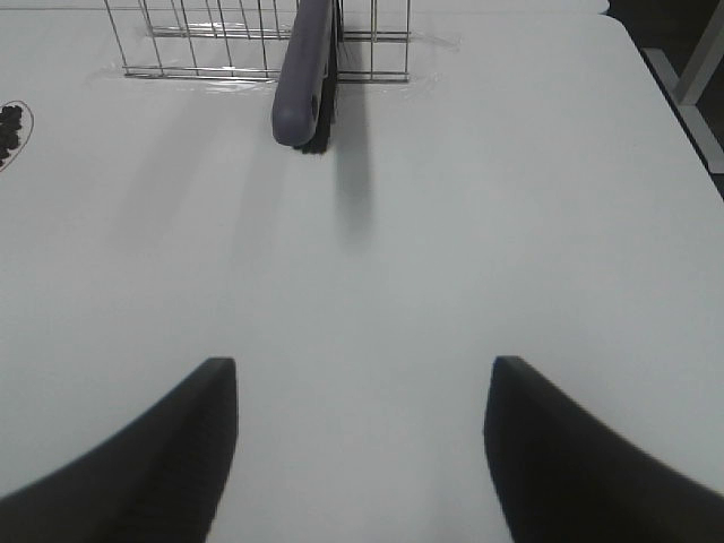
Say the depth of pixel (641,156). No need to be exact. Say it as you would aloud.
fifty-three centimetres
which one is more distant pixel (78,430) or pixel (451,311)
pixel (451,311)
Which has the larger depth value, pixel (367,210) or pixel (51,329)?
pixel (367,210)
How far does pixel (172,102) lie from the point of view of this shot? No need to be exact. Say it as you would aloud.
fifty-seven centimetres
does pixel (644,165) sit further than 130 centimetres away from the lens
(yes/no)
no
